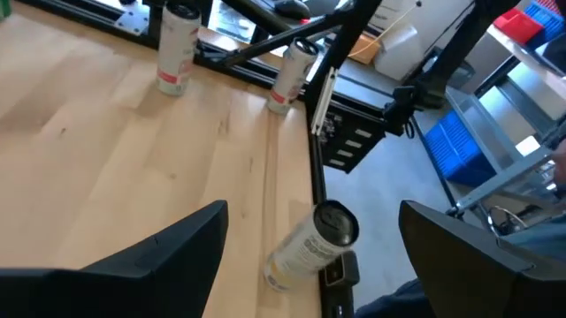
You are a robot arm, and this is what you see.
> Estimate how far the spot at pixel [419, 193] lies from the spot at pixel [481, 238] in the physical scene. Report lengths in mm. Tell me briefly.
About 2287 mm apart.
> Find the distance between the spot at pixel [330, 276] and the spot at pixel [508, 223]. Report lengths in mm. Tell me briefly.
Around 2362 mm.
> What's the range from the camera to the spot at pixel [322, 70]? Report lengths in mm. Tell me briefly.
Looks like 645 mm.
